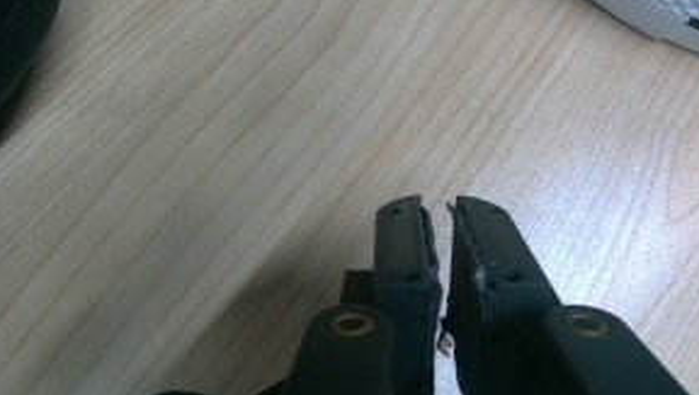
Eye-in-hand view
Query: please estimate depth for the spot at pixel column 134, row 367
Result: 0.123 m
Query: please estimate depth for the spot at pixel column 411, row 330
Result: 0.080 m
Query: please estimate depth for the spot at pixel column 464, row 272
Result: 0.087 m
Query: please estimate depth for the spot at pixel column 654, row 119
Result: 0.153 m
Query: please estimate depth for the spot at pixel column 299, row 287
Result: 0.131 m
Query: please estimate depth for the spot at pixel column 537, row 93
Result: 0.152 m
